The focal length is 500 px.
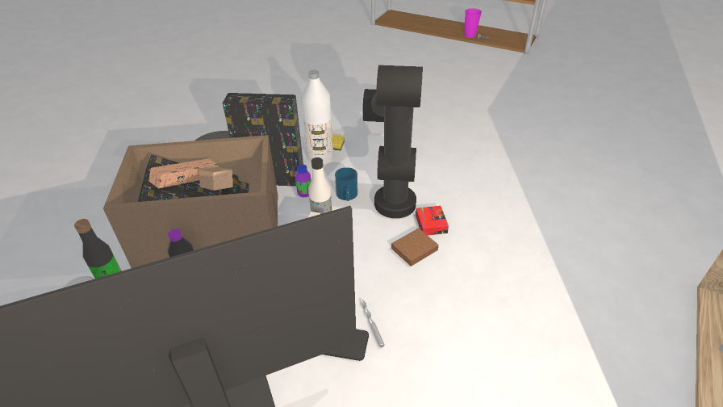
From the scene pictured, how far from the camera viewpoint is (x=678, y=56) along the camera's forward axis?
2230 millimetres

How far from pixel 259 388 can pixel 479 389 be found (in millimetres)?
467

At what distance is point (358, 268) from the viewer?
131.6 cm

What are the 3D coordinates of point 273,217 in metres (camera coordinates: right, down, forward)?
(-0.238, 0.038, 1.357)

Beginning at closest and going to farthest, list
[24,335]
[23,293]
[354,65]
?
[24,335] < [23,293] < [354,65]

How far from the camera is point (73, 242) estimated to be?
140.1 centimetres

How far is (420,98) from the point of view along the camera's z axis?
1142 mm

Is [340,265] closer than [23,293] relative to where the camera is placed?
Yes

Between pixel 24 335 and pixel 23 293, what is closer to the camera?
pixel 24 335

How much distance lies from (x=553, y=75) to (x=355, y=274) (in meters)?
1.36

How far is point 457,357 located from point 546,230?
1.657 feet

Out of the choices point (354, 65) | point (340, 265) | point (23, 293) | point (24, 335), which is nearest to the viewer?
point (24, 335)

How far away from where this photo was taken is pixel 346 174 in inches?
60.52

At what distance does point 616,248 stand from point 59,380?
1309 mm

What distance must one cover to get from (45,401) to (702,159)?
1.90m

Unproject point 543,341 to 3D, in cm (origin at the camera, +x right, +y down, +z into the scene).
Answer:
(41.7, 31.7, 114.4)

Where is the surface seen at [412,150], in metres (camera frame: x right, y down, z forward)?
(0.140, -0.145, 1.367)

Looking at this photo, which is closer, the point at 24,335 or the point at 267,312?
the point at 24,335

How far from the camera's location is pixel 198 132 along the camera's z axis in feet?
5.94

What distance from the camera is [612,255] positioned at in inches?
52.75

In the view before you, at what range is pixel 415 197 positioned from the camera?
1475mm

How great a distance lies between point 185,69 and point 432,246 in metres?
1.46

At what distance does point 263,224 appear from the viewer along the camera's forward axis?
1.27 m
